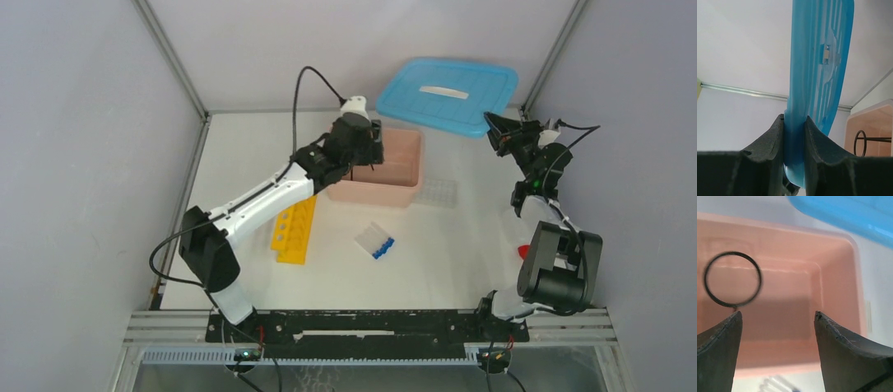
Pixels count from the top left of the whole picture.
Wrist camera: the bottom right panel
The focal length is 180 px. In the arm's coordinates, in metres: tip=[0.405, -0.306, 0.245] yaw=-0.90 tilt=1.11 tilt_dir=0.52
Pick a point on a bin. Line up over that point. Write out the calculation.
Bin: pixel (834, 278)
Spot straight below the gripper: (747, 325)
Offset right in the picture: about 0.154 m
Offset up in the picture: about 0.086 m
Picture right, in the arm's axes = (cos(yaw), sin(yaw)) = (cos(-0.90), sin(-0.90)) = (0.622, -0.783)
Picture up, in the arm's axes = (-sin(yaw), cos(yaw)) = (0.783, 0.622)
Move = offset right * picture right + offset up * picture up = 0.154 * (0.622, -0.783) + 0.086 * (0.783, 0.622) = (0.163, -0.067) m
Goal = tip + move = (0.405, -0.306) + (0.163, -0.067) = (0.568, -0.373) m
Length of the move = sqrt(0.163^2 + (-0.067)^2) = 0.176 m
Lined up already (within 0.02 m)? 0.176 >= 0.02, so no
